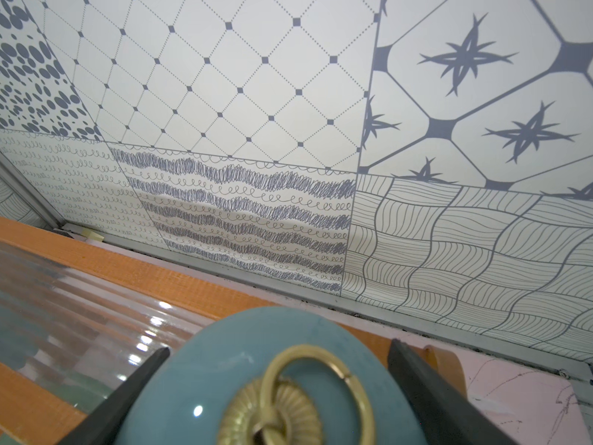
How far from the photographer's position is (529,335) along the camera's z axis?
0.416 meters

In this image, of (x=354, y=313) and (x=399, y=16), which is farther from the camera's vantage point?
(x=354, y=313)

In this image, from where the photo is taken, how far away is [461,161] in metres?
0.263

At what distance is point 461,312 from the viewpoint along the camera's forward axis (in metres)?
0.423

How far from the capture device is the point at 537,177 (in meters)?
0.256

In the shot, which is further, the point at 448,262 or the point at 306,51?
the point at 448,262

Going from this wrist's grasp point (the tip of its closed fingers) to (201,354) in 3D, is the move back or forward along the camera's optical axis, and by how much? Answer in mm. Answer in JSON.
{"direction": "back", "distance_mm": 27}

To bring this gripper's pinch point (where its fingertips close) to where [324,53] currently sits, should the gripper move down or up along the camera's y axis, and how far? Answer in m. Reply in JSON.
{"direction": "up", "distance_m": 0.194}

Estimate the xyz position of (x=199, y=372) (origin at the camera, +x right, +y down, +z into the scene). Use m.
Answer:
(-0.026, 0.037, 0.066)

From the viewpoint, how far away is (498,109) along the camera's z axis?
0.226 metres

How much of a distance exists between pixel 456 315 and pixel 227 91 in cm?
46.9

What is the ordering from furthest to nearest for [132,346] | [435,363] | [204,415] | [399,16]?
[399,16] > [132,346] > [435,363] > [204,415]

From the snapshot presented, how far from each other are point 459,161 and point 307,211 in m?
0.186

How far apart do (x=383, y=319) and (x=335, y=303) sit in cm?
8.7

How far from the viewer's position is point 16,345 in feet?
0.499

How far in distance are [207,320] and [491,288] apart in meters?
0.391

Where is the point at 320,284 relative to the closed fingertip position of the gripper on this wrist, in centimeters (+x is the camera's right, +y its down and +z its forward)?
(5.0, 6.2, 39.3)

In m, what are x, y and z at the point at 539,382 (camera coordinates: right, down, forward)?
(0.346, 0.214, 0.388)

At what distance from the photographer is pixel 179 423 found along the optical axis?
2.31 inches

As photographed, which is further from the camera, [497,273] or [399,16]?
[497,273]

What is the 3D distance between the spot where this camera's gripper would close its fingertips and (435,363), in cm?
8.1

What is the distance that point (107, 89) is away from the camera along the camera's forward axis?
321 millimetres

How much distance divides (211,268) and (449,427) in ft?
1.755

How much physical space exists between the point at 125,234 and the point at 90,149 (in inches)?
9.87

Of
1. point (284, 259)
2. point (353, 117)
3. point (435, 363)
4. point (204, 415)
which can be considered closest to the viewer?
point (204, 415)

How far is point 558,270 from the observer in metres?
0.321

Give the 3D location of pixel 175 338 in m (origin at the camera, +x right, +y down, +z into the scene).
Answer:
(-0.078, 0.068, 0.154)
